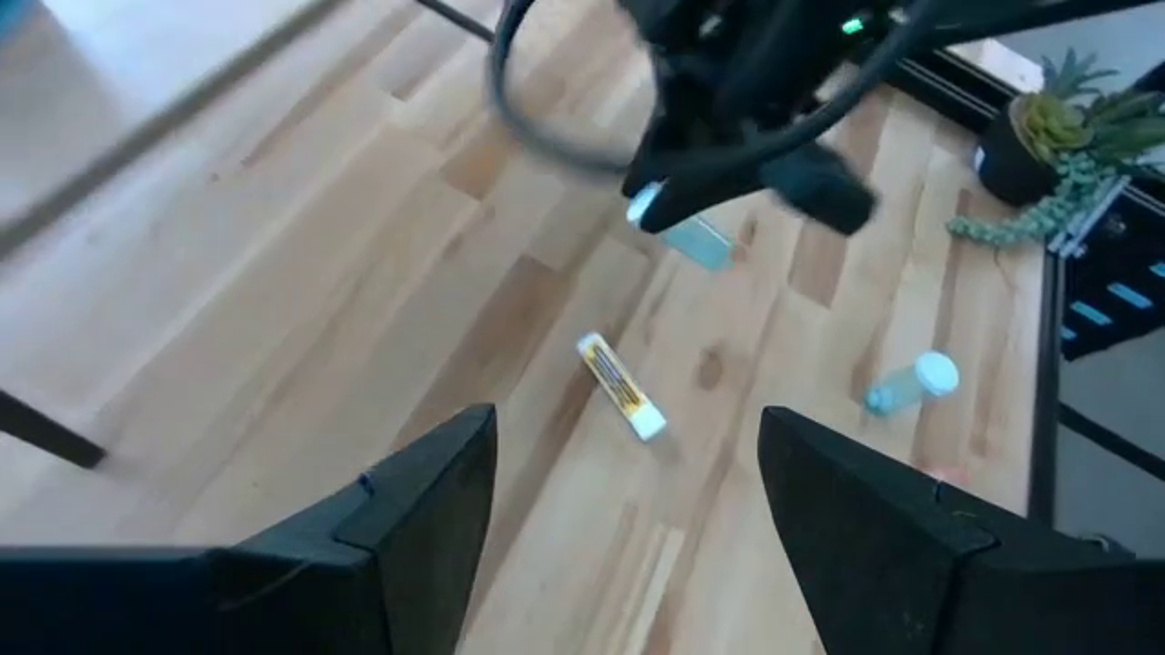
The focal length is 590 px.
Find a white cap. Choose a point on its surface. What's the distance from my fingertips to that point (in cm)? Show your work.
Where the fingertips would meet: pixel (641, 435), depth ≈ 11.0 cm
White cap: pixel (936, 370), depth ≈ 37.4 cm
Forward = object depth - fingertip depth = 37.4 - 11.0 = 26.4 cm
Right of the fingertips ≈ 21.4 cm
Down from the fingertips ≈ 0.5 cm
Distance = √(forward² + right² + down²) = √(26.4² + 21.4² + 0.5²) = 34.0 cm
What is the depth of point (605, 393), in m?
0.378
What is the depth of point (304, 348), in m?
0.343
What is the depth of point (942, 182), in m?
0.551
